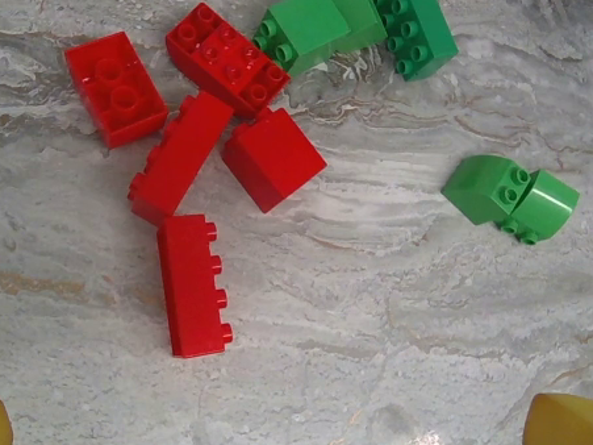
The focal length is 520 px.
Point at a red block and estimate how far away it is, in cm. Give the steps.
Location: (117, 92)
Edge pixels: (92, 42), (141, 136)
Span in the image = sqrt((141 - 92)^2 + (136 - 42)^2) = 106 px
Physical span: about 5.1 cm
Distance = focal length * physical span / span in the image = 520 * 5.1 / 106 = 25.0 cm
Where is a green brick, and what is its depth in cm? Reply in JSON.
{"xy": [422, 44], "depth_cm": 30.5}
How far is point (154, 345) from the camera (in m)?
0.25
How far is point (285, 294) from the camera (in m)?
0.28
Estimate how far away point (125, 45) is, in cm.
25.5
